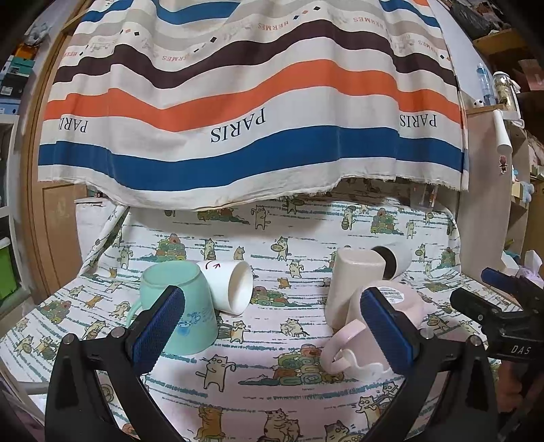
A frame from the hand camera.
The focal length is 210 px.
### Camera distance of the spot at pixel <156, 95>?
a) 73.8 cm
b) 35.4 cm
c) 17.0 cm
b) 35.4 cm

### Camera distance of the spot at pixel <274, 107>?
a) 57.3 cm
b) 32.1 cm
b) 32.1 cm

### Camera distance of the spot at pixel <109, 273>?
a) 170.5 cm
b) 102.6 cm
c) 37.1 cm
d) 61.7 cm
c) 37.1 cm

